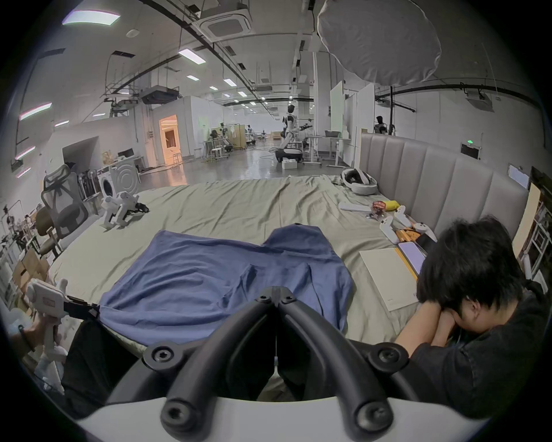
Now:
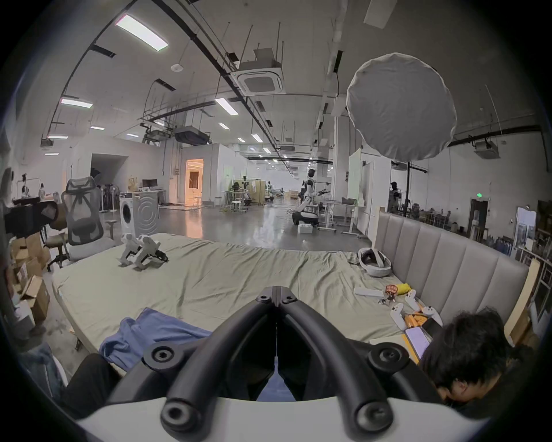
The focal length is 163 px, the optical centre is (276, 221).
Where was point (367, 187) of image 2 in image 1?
[351, 120]
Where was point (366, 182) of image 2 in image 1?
[350, 115]
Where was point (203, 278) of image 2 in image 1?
[183, 214]
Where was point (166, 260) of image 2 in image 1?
[146, 211]
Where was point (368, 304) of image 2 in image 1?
[355, 218]
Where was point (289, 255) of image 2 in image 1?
[270, 182]
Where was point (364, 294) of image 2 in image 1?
[350, 209]
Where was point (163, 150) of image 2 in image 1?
[133, 118]
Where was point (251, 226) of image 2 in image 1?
[235, 170]
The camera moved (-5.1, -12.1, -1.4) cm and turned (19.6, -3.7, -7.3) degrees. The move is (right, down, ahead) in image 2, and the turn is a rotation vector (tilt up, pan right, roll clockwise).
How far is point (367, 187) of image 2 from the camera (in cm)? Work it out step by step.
In image 1: (351, 120)
Lens distortion: too large to triangulate
Depth by eye ≈ 353.1 cm
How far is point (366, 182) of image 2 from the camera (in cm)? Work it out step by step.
In image 1: (350, 115)
Lens distortion: too large to triangulate
Depth by eye ≈ 360.2 cm
